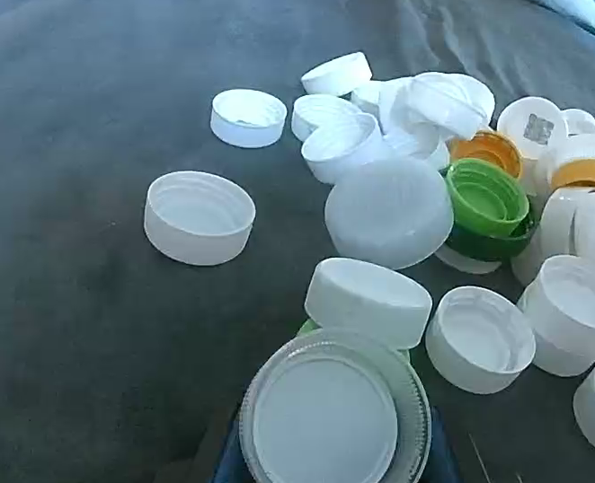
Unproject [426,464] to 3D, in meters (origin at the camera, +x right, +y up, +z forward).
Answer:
(0.026, -0.044, 0.101)

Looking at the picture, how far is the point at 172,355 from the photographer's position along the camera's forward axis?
0.14 meters

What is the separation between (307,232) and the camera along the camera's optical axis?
0.604 ft

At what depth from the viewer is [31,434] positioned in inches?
4.91

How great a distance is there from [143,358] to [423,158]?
0.12m

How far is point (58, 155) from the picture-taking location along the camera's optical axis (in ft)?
0.73

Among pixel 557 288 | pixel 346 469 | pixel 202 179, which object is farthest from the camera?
pixel 202 179

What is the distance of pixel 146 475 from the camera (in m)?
0.12

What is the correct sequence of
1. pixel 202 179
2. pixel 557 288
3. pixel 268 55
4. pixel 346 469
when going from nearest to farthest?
pixel 346 469 → pixel 557 288 → pixel 202 179 → pixel 268 55

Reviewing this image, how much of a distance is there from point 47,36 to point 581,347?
1.151ft

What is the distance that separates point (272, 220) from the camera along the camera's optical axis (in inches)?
7.42

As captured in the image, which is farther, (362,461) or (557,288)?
(557,288)

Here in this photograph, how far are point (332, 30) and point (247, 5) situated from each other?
0.242 ft

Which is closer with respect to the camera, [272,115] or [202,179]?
[202,179]

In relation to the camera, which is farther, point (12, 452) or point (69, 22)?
point (69, 22)

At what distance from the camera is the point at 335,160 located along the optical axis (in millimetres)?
193

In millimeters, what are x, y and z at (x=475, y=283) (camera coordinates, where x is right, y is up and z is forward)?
(60, -14, 178)

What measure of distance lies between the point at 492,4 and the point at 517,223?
326mm

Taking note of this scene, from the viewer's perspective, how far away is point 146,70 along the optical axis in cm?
28.3

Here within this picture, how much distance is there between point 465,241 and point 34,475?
146 millimetres

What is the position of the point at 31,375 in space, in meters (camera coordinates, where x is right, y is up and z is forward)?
(-0.075, -0.036, 0.139)

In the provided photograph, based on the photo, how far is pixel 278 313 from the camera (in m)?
0.16

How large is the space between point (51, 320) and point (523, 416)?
0.14 meters
